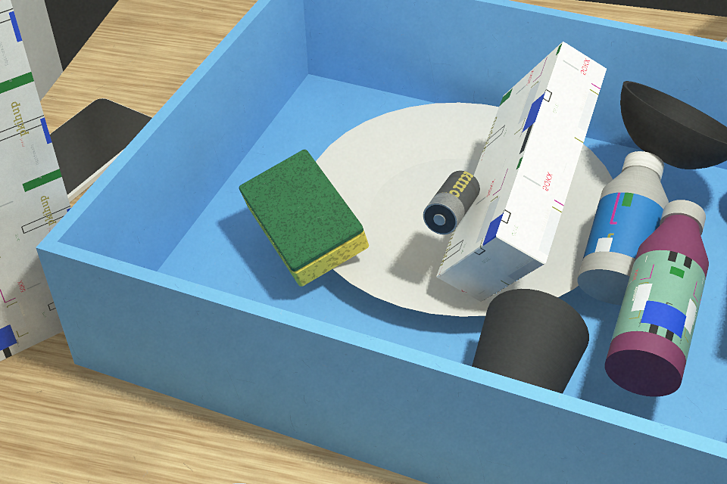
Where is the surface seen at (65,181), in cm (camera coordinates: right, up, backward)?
(-25.7, 5.3, -91.3)

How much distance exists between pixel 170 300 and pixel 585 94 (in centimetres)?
33.7

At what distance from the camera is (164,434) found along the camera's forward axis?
730 millimetres

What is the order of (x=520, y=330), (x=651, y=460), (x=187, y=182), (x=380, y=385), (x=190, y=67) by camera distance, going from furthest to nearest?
(x=190, y=67)
(x=187, y=182)
(x=520, y=330)
(x=380, y=385)
(x=651, y=460)

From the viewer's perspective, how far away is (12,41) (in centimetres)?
63.7

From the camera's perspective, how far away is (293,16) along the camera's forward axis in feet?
3.148

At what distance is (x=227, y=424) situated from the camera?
2.412ft

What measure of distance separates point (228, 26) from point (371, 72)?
189 millimetres

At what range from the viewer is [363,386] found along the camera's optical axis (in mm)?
653

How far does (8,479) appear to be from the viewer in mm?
707

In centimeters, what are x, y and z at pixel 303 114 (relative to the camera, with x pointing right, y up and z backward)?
(-5.6, 11.8, -98.2)

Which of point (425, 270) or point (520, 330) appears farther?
point (425, 270)

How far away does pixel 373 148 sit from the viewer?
92.1 cm

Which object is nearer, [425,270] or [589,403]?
[589,403]

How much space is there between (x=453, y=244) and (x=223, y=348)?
0.640 ft

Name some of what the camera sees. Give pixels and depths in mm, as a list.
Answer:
- sponge (304, 217): 800 mm
- battery (451, 203): 746 mm

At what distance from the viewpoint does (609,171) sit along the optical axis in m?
0.915

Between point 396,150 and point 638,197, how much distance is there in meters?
0.236
